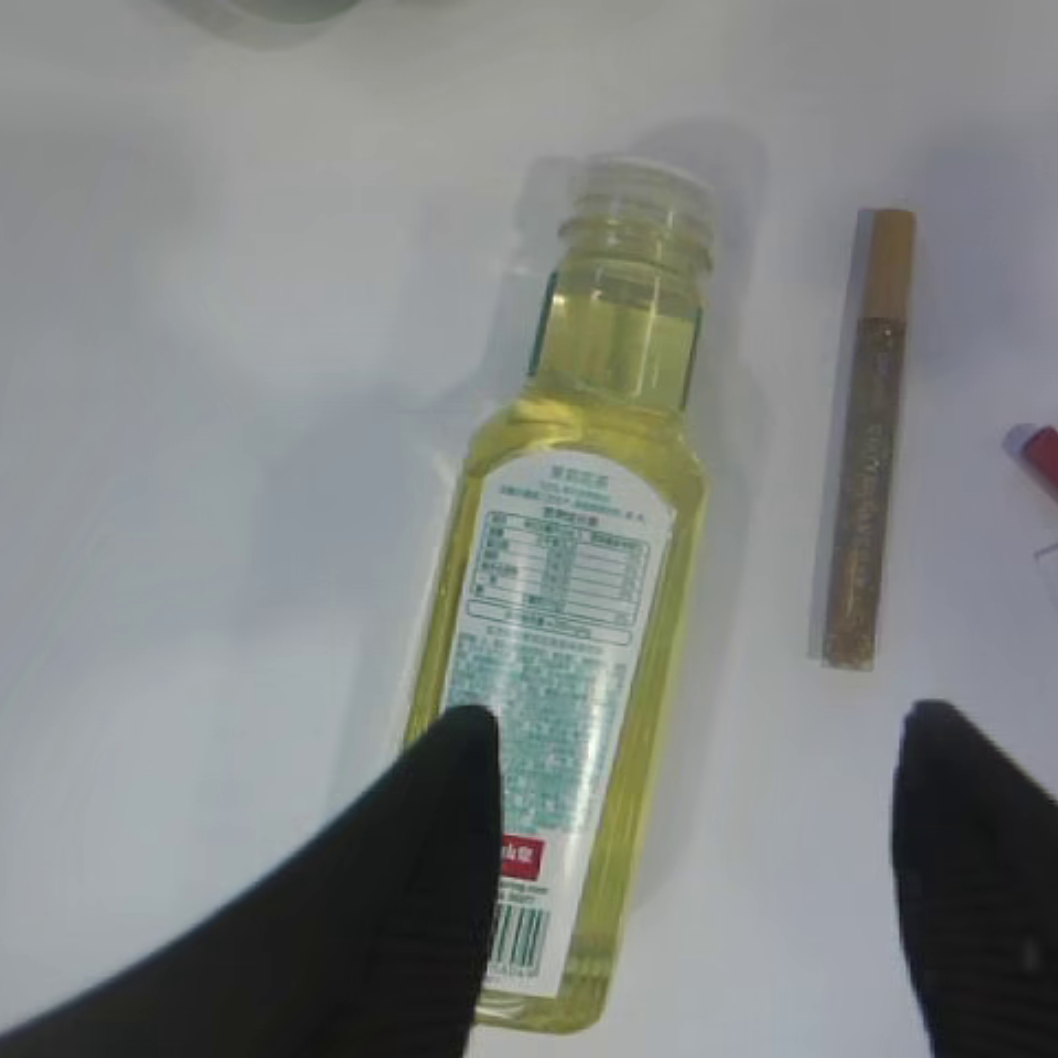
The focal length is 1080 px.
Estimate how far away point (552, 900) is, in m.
0.24
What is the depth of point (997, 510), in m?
0.32
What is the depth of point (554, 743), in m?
0.24
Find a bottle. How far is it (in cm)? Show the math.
Pixel: (578, 505)
Endpoints: (442, 567), (684, 616)
Size in the image = sqrt((684 - 442)^2 + (616 - 567)^2) = 247 px
Actual size: about 5.7 cm
Distance from the camera = focal length * actual size / size in the image = 1080 * 5.7 / 247 = 24.9 cm
